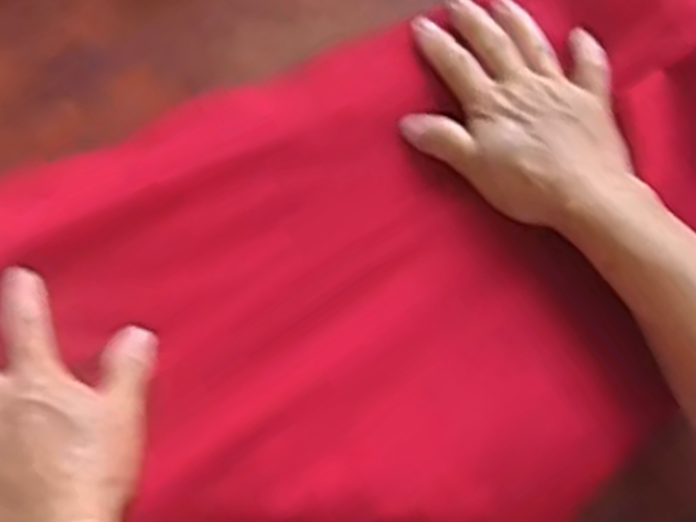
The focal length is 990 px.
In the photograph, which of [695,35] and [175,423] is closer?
[175,423]

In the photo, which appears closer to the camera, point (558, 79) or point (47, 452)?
point (47, 452)

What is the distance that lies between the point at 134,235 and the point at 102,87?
10.3cm

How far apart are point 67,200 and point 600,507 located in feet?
1.081

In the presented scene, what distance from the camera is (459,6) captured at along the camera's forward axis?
1.975ft

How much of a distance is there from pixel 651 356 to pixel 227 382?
213 millimetres

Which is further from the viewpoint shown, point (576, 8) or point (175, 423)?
point (576, 8)

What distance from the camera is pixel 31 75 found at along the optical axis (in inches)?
23.37

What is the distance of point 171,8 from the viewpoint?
0.616m

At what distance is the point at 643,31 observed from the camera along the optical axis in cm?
58.6

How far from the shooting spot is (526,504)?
47.4 centimetres

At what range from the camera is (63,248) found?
0.538 meters

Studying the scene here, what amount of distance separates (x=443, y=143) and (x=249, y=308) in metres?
0.144

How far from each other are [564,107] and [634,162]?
0.051m

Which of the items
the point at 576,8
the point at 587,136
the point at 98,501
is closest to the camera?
the point at 98,501

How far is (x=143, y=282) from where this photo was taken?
0.533 meters

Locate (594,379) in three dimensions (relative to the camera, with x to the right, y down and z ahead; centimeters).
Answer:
(12.3, 6.0, 49.7)

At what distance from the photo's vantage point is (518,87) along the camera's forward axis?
0.558 metres

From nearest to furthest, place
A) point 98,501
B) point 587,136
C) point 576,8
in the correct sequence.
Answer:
point 98,501 → point 587,136 → point 576,8

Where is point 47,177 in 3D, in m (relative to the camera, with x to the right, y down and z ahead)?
(-0.169, -0.047, 0.556)

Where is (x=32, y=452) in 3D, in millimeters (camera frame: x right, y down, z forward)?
(-143, 87, 445)

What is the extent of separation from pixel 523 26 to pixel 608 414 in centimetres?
23.8

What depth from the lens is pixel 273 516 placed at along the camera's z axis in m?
0.461
